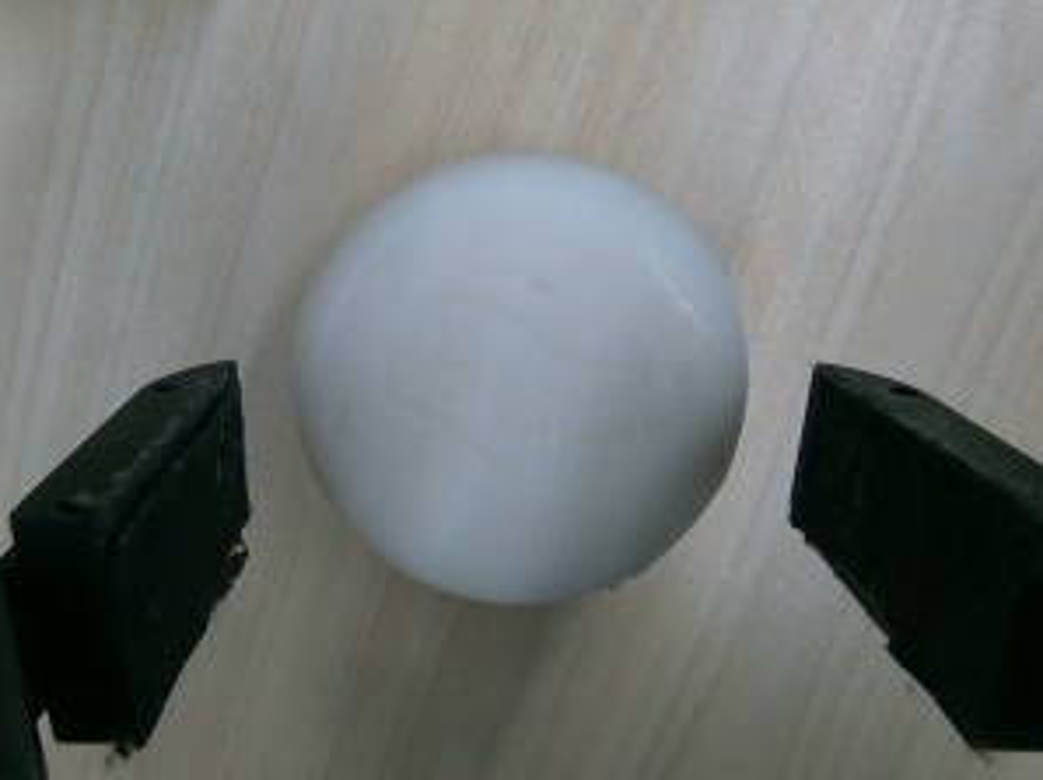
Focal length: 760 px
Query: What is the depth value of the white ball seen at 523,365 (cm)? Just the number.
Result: 10.1
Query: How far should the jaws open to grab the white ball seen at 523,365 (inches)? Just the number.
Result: 2.4
